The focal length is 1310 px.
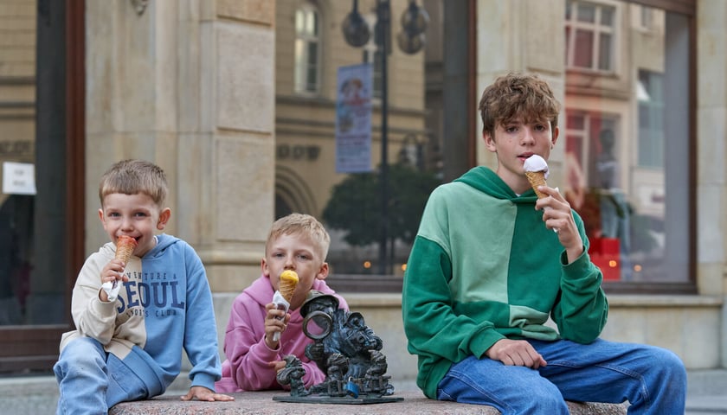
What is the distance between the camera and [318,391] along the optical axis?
12.8 ft

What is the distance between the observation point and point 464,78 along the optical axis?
10.5m

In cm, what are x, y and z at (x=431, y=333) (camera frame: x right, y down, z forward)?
(21, 39, 402)

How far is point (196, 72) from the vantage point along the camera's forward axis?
27.6 ft

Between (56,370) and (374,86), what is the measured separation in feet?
21.4

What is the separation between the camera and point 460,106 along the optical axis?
10.5 metres

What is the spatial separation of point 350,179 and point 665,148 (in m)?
4.01

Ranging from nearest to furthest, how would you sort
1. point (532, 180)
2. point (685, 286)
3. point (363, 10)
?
point (532, 180) < point (363, 10) < point (685, 286)

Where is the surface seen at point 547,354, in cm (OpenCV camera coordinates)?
(57, 46, 407)

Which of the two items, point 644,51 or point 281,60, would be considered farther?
point 644,51

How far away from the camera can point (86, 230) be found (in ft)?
27.5

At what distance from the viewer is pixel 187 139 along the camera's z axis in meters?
8.38

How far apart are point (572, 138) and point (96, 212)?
4920 millimetres

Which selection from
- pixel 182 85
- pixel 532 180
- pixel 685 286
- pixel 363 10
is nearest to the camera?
pixel 532 180

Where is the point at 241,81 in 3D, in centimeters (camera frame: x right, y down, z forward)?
(-80, -82, 858)

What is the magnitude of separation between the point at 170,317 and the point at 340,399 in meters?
0.66

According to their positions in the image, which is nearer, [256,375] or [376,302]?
[256,375]

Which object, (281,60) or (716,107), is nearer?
(281,60)

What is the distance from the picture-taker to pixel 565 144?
1137cm

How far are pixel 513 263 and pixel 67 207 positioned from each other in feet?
16.0

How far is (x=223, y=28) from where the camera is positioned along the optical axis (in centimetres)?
846

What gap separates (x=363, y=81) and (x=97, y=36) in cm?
241

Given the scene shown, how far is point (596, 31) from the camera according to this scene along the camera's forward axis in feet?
38.7
